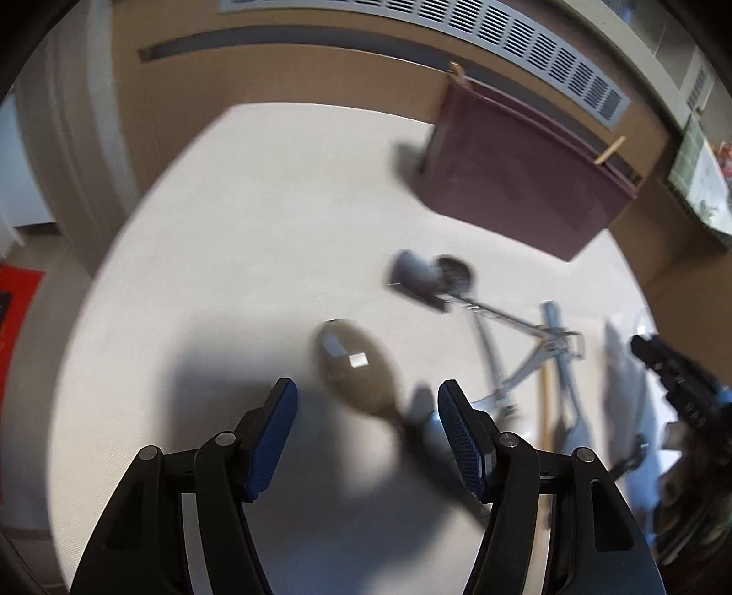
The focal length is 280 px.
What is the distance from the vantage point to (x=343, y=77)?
267 millimetres

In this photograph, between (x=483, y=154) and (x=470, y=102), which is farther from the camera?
(x=483, y=154)

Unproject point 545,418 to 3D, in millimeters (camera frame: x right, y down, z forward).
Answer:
(112, 68, 142)

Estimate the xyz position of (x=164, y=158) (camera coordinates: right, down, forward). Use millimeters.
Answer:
(-344, -256, 334)

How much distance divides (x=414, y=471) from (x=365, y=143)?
0.940ft

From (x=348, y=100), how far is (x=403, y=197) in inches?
8.14

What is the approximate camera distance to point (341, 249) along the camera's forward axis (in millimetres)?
174

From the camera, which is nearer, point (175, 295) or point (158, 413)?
point (158, 413)

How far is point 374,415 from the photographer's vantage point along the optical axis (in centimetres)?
12.6

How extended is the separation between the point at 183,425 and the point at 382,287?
0.433 feet

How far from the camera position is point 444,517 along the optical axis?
4.12 inches

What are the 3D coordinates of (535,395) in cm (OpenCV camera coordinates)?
(10.6, 5.4, 14.9)

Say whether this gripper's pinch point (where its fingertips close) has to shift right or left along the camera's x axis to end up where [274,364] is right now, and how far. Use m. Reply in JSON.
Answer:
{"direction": "left", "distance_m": 0.044}

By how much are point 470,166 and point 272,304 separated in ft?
0.53

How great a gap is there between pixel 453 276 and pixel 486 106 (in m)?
0.12

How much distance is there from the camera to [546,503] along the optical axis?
0.364 feet

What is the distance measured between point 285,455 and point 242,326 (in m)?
0.07

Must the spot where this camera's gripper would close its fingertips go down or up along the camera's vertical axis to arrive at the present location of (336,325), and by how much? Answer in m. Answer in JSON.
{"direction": "up", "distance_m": 0.027}

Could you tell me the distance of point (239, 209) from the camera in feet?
0.58

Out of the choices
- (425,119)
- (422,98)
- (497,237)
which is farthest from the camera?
(425,119)

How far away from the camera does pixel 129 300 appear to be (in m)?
0.12

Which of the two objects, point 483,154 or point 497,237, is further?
point 497,237

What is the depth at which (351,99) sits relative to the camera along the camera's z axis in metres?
0.29

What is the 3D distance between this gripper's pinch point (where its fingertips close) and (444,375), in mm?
44

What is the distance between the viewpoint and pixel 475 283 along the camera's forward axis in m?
0.18

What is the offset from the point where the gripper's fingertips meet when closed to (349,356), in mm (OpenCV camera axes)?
(-9, -11, 8)

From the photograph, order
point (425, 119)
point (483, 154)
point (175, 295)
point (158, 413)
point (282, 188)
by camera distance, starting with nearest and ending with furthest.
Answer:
1. point (158, 413)
2. point (175, 295)
3. point (483, 154)
4. point (282, 188)
5. point (425, 119)
